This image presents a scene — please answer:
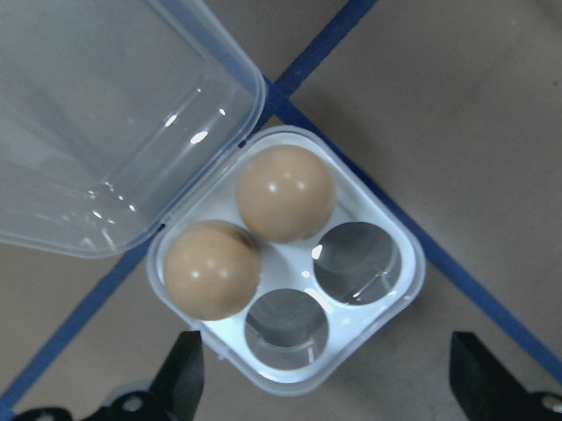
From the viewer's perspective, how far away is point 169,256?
0.172 m

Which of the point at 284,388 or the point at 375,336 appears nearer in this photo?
the point at 284,388

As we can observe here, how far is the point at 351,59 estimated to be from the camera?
0.205 m

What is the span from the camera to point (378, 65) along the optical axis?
8.07 inches

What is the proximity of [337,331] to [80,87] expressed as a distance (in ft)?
0.585

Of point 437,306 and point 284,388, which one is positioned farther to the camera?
point 437,306

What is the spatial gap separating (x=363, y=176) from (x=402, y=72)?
56mm

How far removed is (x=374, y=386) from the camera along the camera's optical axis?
23.2 cm

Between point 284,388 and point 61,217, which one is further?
point 61,217

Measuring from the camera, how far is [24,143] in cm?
21.3

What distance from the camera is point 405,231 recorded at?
0.193 m

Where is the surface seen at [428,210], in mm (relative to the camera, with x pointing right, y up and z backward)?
(76, 0, -215)

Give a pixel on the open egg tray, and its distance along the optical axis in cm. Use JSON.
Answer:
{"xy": [286, 263], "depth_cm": 18.9}

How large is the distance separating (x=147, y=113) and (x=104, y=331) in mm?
124

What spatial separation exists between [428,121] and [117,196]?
16.7 centimetres

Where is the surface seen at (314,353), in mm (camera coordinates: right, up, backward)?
(15, -69, -197)

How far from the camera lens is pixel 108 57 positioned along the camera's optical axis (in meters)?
0.206

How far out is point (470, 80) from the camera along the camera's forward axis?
20.4 centimetres
